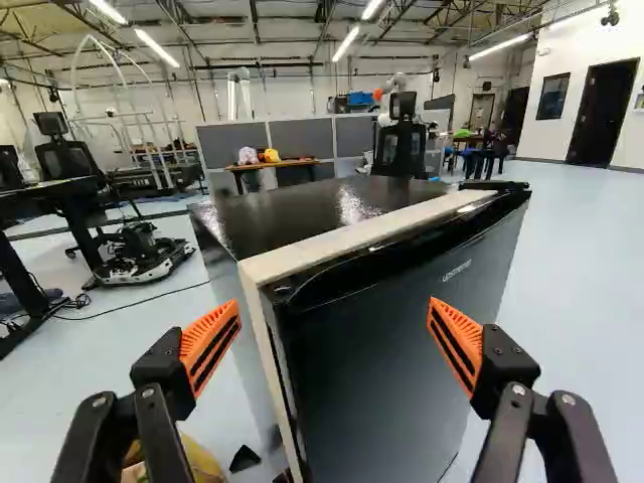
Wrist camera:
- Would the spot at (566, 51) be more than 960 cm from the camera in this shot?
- No.
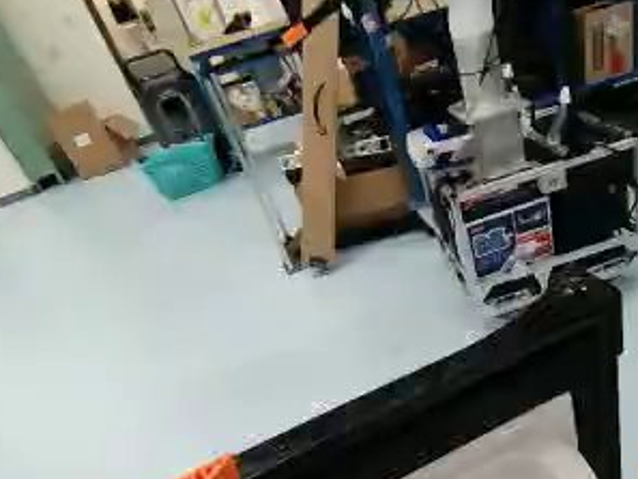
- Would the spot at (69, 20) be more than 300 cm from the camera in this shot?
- Yes.
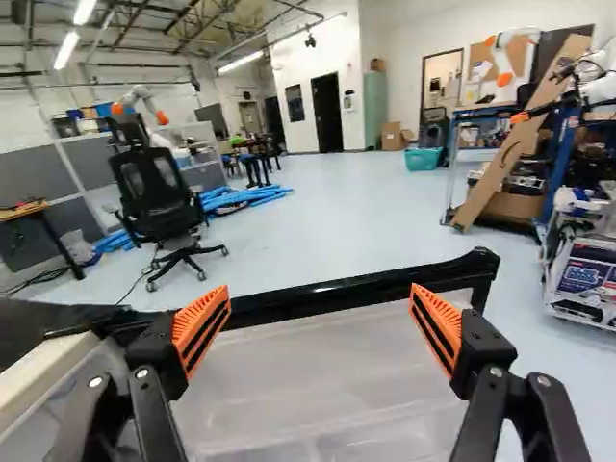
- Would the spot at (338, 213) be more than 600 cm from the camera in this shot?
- No.
